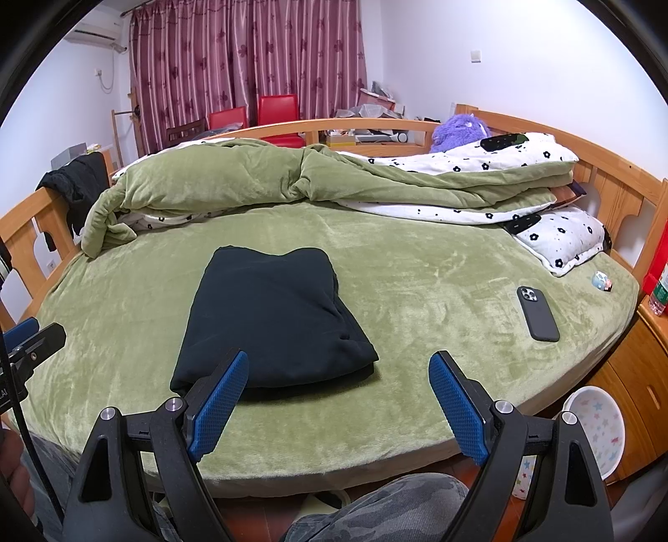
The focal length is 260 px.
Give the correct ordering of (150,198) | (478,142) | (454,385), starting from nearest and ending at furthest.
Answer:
(454,385), (150,198), (478,142)

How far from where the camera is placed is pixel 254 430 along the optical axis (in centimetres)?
27.9

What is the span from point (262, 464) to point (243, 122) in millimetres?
2394

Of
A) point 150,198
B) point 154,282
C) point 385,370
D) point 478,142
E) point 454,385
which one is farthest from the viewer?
point 478,142

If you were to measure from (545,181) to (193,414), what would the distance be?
956mm

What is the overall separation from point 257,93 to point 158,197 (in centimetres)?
187.5

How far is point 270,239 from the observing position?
0.65 metres

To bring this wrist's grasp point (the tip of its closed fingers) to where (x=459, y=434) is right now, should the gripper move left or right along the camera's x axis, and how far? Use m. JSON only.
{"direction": "right", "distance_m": 0.043}

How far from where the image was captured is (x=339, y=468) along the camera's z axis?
25.6 cm

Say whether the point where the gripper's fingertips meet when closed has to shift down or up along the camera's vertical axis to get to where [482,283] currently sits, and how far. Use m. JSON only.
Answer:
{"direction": "up", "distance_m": 0.039}

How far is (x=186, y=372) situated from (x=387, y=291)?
0.36 meters

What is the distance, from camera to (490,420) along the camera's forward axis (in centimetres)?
6.5

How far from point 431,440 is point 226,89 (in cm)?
270.3

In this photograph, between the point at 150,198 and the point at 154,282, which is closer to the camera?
the point at 154,282

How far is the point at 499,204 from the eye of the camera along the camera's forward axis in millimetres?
687

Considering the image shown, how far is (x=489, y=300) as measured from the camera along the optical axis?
44.1 cm

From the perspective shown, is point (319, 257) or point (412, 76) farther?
point (412, 76)

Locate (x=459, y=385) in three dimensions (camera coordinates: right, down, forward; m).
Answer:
(0.046, 0.039, 0.086)

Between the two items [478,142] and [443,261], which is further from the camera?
[478,142]

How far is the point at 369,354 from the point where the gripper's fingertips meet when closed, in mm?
185

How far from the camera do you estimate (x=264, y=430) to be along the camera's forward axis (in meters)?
0.28

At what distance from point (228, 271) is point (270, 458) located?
1.091 feet

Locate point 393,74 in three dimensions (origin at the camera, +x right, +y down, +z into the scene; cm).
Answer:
(51.0, -198.6, 178.2)

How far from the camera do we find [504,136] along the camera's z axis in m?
0.71

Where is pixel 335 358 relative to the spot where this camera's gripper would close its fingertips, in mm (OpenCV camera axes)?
(-5, 52, 171)

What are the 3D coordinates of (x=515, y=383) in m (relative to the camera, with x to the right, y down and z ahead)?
(0.272, 0.153, 0.307)

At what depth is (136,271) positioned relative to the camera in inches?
22.43
